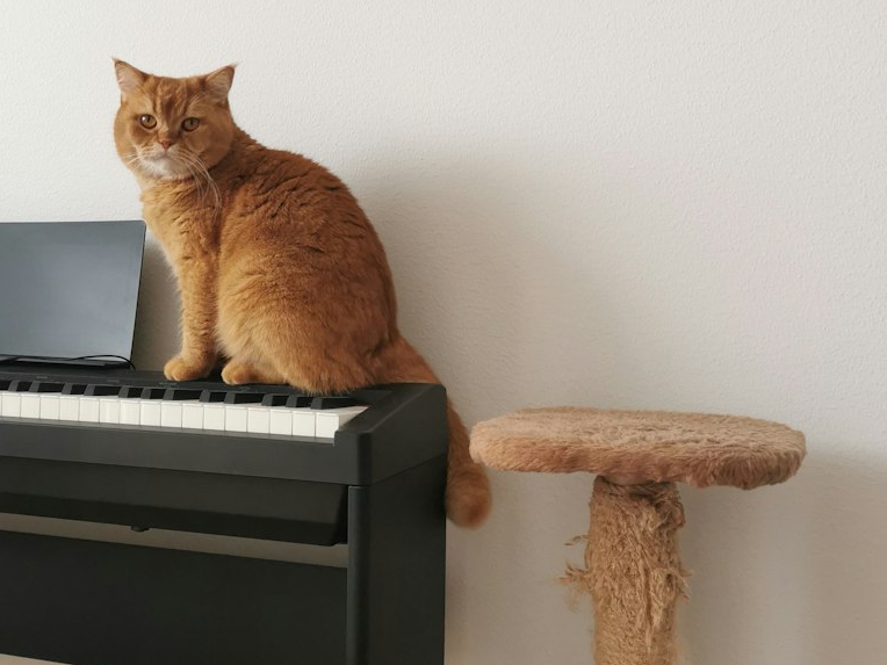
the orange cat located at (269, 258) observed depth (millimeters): 1799
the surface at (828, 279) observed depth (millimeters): 1783
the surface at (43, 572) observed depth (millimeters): 1990
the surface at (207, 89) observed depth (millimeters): 1833
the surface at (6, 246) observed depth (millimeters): 2076
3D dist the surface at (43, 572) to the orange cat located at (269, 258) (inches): 18
